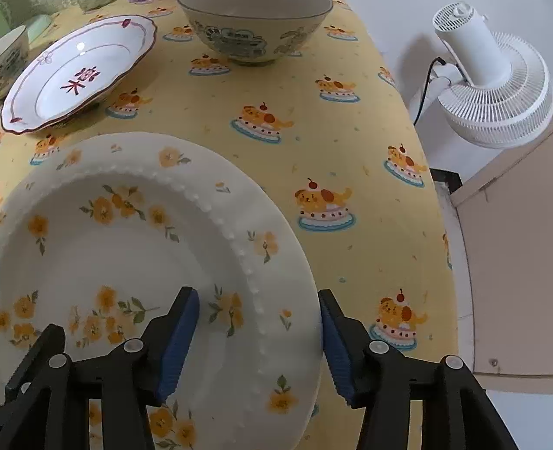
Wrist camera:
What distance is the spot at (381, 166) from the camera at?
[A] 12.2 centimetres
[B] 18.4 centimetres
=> B
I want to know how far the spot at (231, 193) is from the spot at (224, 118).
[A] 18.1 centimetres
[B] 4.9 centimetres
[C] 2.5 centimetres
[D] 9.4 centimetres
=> D
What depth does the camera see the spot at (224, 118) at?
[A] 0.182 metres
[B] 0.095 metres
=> A
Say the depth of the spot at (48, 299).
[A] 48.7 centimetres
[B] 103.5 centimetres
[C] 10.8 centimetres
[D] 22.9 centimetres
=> C
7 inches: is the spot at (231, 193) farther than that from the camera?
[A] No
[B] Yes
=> A
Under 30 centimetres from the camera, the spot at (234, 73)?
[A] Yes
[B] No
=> A
